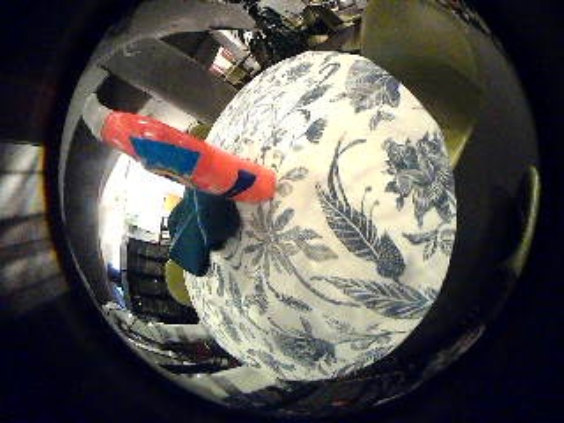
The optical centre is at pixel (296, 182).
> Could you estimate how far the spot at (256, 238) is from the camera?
16.4cm
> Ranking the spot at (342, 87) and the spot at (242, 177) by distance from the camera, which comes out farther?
The spot at (342, 87)
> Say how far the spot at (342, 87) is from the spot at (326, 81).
3.8cm
